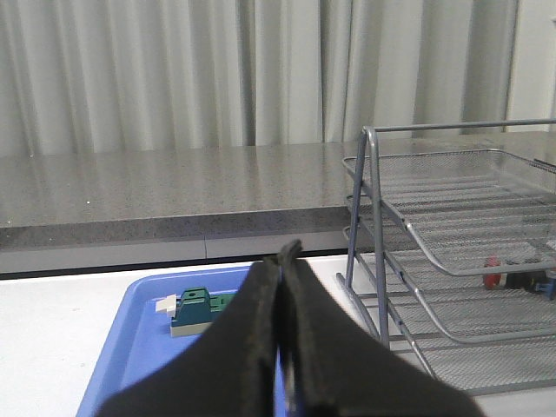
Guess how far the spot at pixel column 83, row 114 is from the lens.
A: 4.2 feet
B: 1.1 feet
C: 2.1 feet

A

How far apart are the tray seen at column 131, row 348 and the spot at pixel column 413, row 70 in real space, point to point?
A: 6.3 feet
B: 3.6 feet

B

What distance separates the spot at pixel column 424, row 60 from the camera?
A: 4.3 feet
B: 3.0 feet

A

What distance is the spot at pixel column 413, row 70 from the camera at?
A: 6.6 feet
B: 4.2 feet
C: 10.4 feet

B

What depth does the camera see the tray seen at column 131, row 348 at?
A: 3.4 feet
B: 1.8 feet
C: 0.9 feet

B

